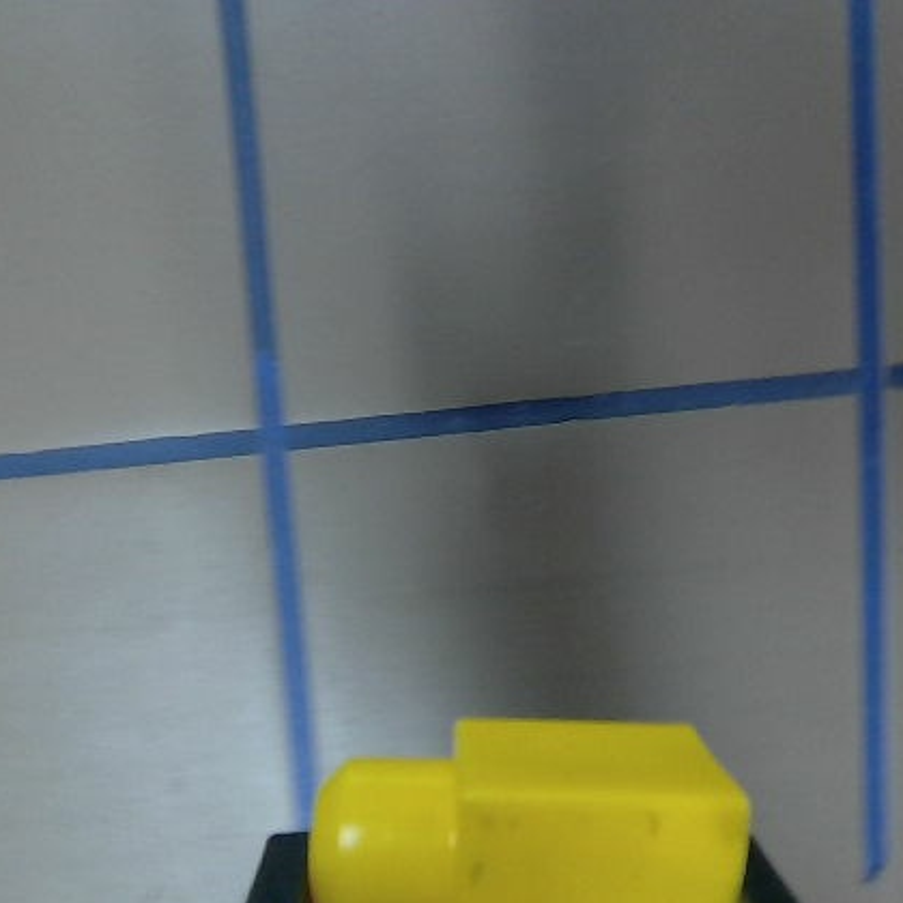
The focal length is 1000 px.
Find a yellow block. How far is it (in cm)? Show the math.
Location: (564, 858)
Edge pixels: (312, 875), (740, 875)
Apparent size = 740 − 312 = 428 px
True size ≈ 5.6 cm
Distance = focal length × true size ÷ apparent size = 1000 × 5.6 ÷ 428 = 13.1 cm
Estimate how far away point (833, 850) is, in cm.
42.9
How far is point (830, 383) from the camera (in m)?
0.402
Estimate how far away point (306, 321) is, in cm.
39.1
